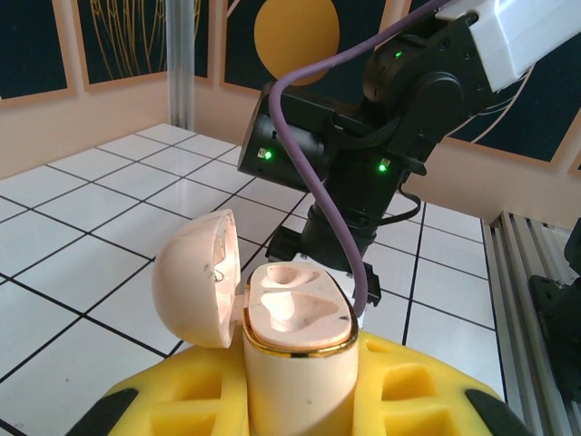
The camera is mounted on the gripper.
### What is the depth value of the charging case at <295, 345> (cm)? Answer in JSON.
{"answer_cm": 6.0}

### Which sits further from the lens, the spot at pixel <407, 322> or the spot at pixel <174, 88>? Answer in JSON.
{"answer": "spot at pixel <174, 88>"}

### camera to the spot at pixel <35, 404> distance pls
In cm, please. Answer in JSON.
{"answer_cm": 27.4}

